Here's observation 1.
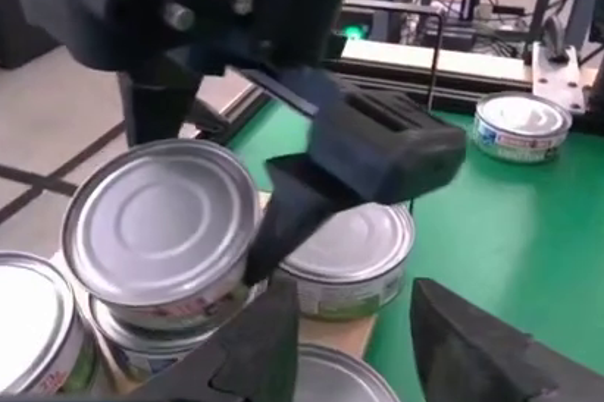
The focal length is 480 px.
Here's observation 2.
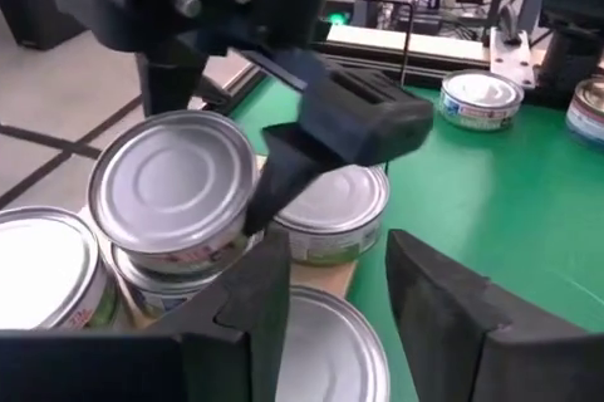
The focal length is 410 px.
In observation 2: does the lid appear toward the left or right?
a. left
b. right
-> a. left
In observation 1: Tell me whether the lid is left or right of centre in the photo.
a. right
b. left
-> b. left
